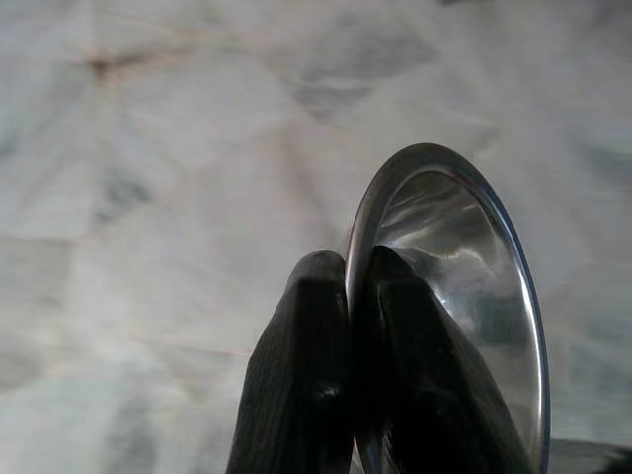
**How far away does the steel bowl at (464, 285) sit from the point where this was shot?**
It's 15.8 cm away.

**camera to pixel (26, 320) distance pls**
Looks like 78.2 cm.

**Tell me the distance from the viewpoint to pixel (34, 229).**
79.4 cm or so.

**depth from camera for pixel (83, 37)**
Roughly 80.6 cm from the viewpoint.

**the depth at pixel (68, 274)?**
The depth is 78.8 cm.

